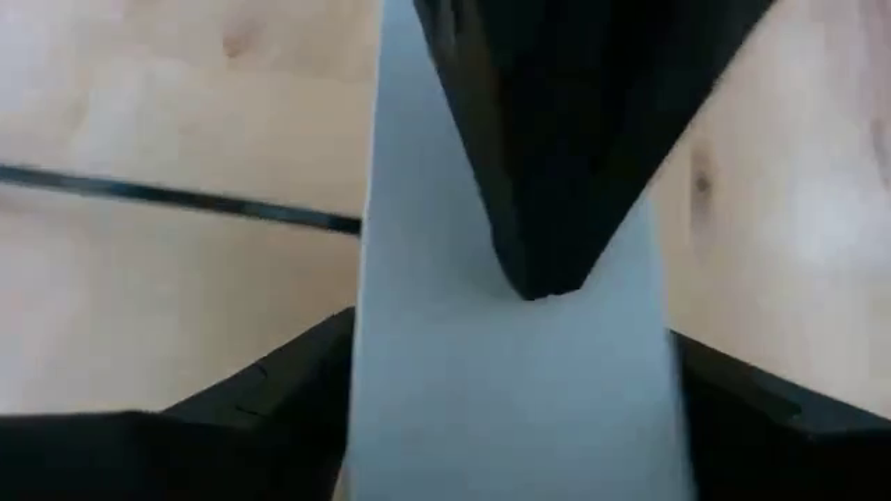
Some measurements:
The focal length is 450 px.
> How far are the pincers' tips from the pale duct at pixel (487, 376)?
That's about 4.0 centimeters.
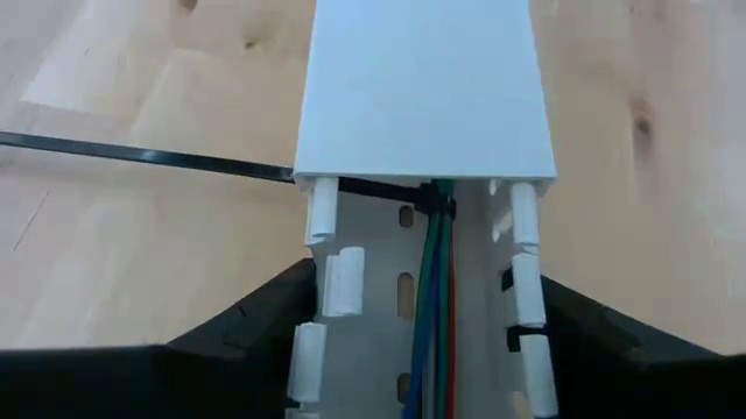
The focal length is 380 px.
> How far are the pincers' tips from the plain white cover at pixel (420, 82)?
That's about 5.4 centimeters.
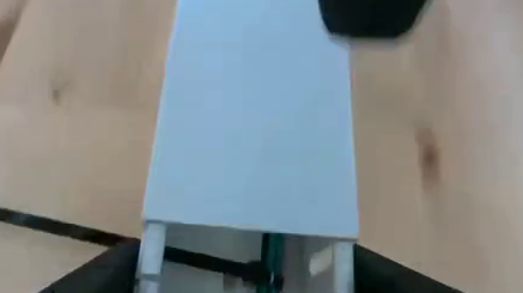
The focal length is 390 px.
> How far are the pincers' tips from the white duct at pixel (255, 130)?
That's about 3.7 centimeters.
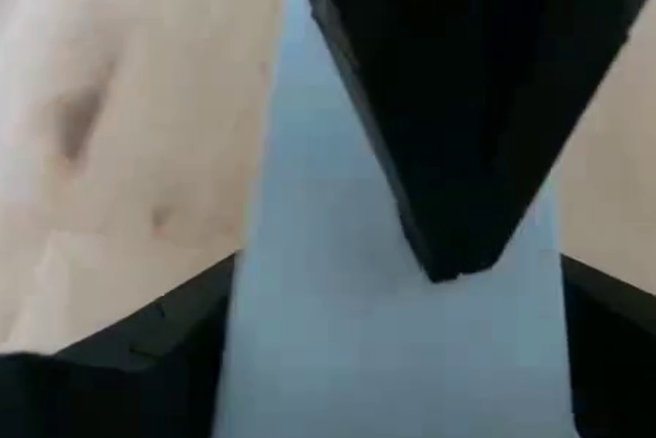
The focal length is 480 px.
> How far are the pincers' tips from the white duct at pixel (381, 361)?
That's about 3.8 centimeters.
